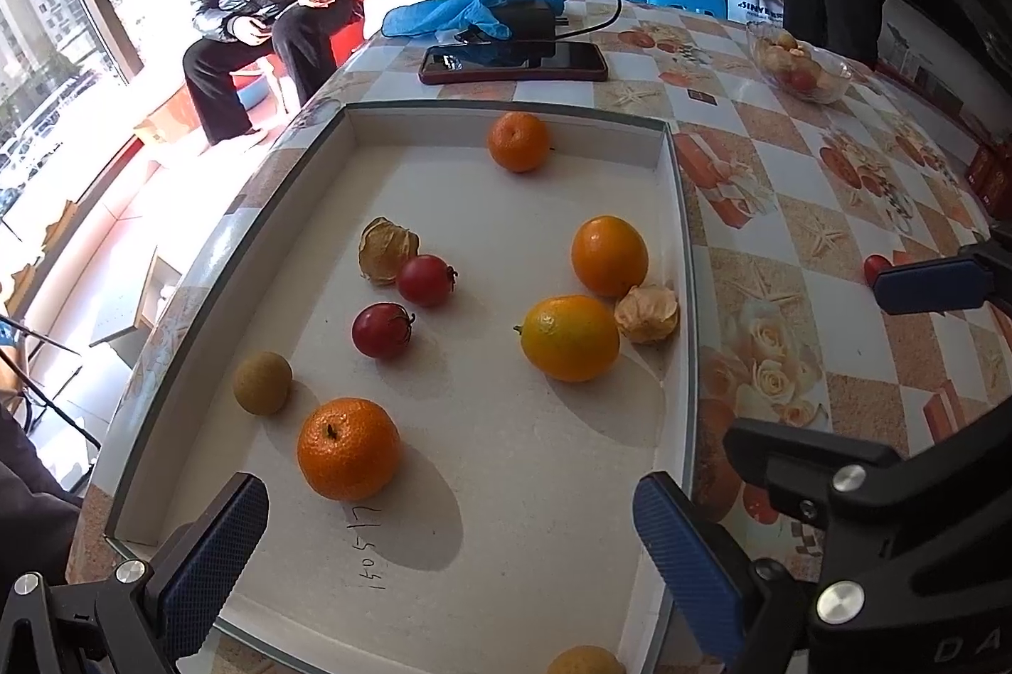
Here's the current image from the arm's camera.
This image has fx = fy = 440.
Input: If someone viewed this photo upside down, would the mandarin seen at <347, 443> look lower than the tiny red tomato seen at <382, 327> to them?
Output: no
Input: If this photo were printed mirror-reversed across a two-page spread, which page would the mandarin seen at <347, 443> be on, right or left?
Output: right
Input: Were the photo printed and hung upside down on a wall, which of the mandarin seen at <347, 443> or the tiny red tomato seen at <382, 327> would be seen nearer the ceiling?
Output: the mandarin
